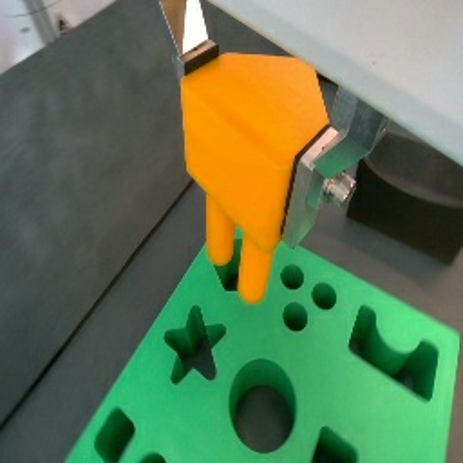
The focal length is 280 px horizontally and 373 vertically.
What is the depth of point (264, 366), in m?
0.246
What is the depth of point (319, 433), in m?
0.207
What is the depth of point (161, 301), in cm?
33.5
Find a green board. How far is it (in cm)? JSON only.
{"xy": [359, 371], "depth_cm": 22.4}
